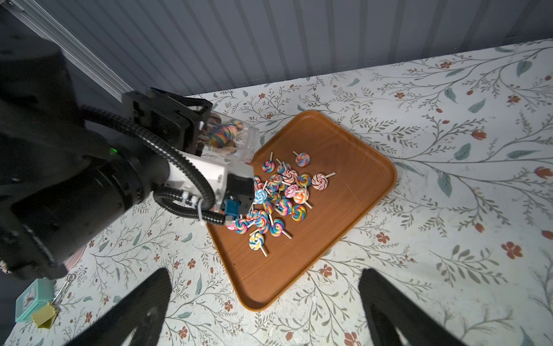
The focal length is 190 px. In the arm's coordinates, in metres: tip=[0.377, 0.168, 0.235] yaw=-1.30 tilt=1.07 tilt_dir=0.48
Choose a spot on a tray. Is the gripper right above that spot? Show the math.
Tray: pixel (344, 144)
Spot straight below the gripper: (323, 295)
Offset right in the picture ≈ 0.070 m
Offset up in the picture ≈ 0.217 m
Picture right, in the arm's axes = (cos(yaw), sin(yaw)) = (cos(-1.30), sin(-1.30)) = (0.267, -0.964)
Picture up, in the arm's axes = (-sin(yaw), cos(yaw)) = (0.964, 0.267)
Move = offset right × picture right + offset up × picture up = 0.070 × (0.267, -0.964) + 0.217 × (0.964, 0.267) = (0.228, -0.010) m
Target = tip + move = (0.377, 0.168) + (0.228, -0.010) = (0.605, 0.158) m
Distance to move = √(0.228² + (-0.010)²) = 0.228 m
Lined up (within 0.02 m)? 0.228 ≥ 0.02, so no
